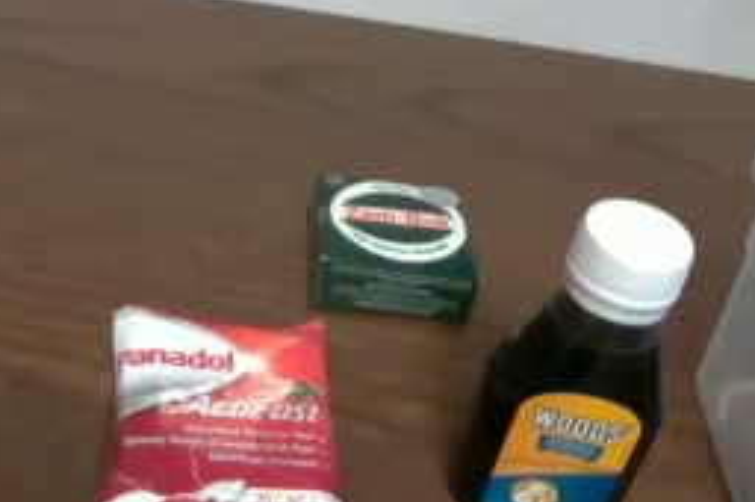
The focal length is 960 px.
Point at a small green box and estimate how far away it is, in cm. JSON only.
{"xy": [396, 258], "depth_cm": 36.6}
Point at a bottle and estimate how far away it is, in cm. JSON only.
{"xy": [564, 420], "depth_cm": 26.6}
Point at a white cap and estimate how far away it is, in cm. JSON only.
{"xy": [632, 252], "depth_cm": 24.0}
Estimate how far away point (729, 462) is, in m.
0.325
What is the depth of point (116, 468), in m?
0.253
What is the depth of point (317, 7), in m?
0.610
